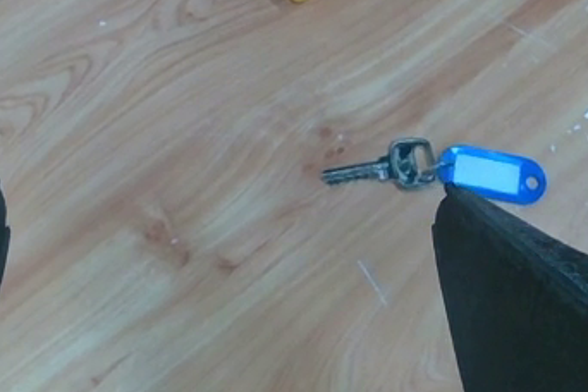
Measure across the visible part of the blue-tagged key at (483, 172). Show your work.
True size ≈ 5.0 cm
Edges: (438, 163), (545, 185)
Size in the image = sqrt((545 - 438)^2 + (185 - 163)^2) = 109 px
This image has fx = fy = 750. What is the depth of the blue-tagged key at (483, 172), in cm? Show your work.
Depth = focal length * true size / size in the image = 750 * 5.0 / 109 = 34.4 cm
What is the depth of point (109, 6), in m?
0.39
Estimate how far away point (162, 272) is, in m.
0.34
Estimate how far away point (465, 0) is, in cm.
37.3
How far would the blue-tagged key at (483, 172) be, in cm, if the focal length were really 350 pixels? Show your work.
Depth = focal length * true size / size in the image = 350 * 5.0 / 109 = 16.1 cm
